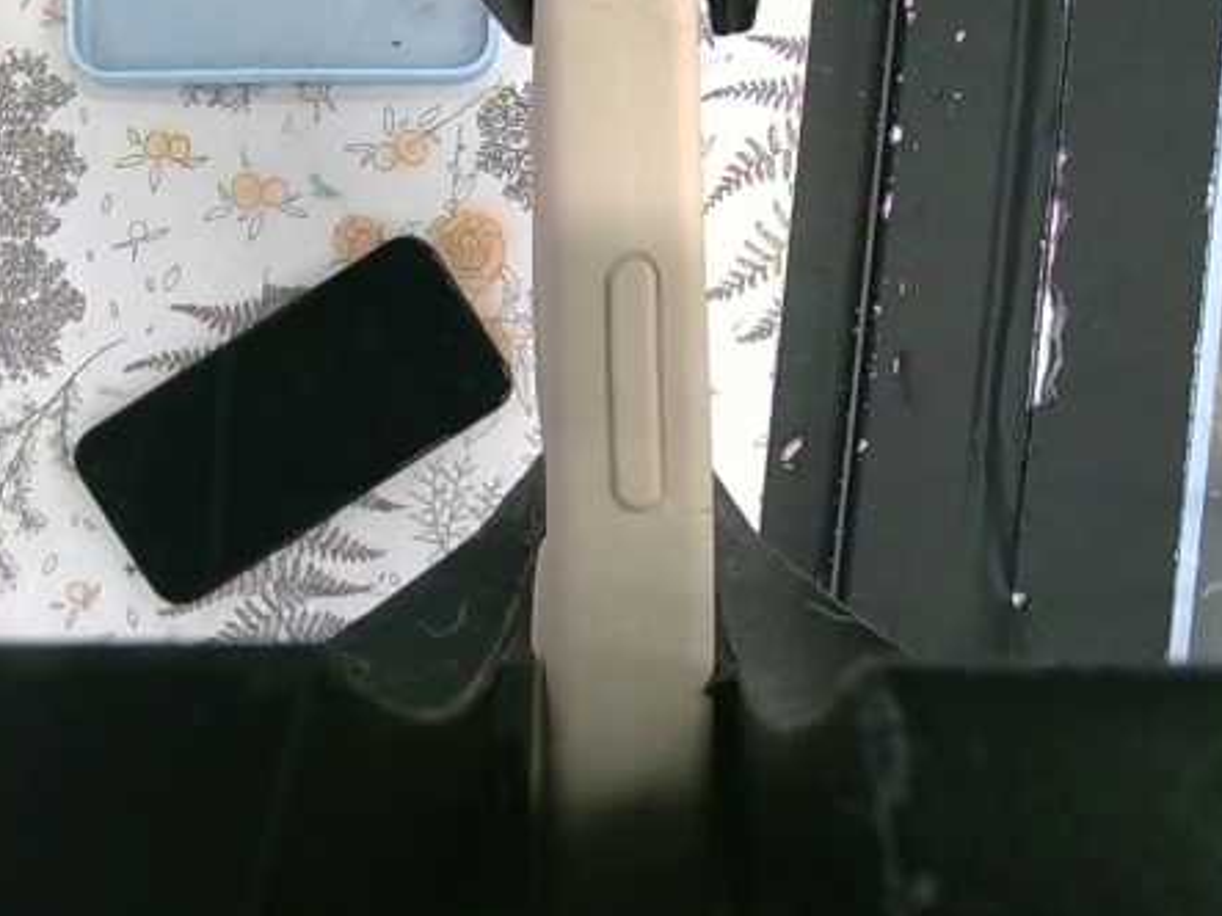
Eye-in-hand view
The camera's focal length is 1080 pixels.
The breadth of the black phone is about 7.0 centimetres.
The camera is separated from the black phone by 37.8 centimetres.
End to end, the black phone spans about 14.5 centimetres.
